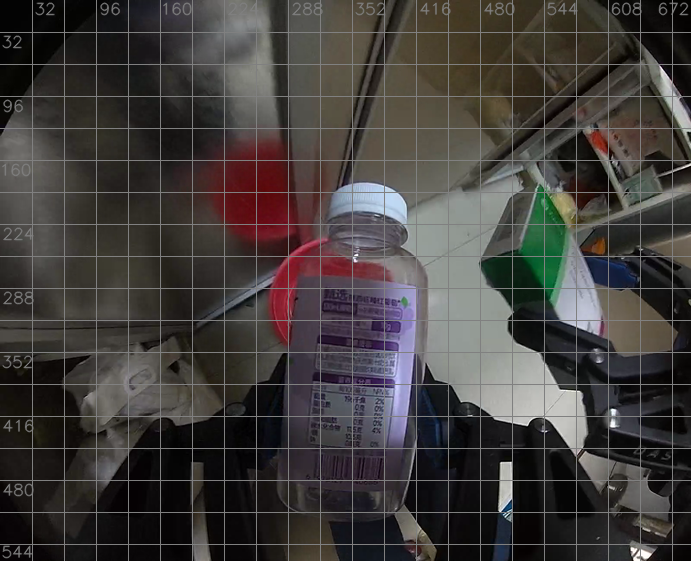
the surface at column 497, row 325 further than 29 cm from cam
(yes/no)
Yes.
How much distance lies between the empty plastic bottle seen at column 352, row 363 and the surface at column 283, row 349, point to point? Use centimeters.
Close to 55.6 cm.
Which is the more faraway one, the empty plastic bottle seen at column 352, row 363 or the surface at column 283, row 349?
The surface at column 283, row 349 is the more distant one.
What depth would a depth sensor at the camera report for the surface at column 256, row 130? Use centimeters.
14.7 cm from the camera.
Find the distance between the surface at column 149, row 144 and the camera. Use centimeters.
It's 9.8 cm away.
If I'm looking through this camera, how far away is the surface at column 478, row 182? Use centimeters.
I'd estimate 68.5 cm.
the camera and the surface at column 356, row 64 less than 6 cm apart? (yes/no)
No.
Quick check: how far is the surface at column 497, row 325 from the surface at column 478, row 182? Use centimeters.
The distance is about 43.5 cm.
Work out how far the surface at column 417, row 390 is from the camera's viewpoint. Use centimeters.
Looks like 8.5 cm.
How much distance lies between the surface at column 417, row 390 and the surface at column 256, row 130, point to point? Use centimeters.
I get 17.9 cm.
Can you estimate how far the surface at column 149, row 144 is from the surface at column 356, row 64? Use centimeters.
I get 13.7 cm.
